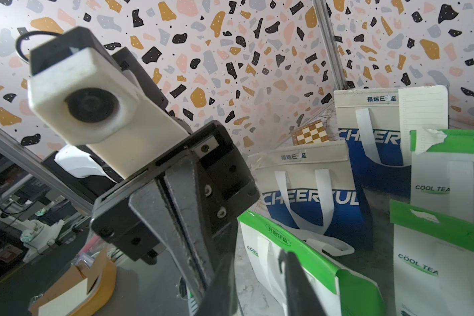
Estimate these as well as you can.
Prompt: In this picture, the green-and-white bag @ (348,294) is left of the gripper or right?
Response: right

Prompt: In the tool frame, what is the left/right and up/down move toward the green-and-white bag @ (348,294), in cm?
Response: right by 10.4, down by 18.9

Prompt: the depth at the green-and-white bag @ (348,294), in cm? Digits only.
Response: 26.8

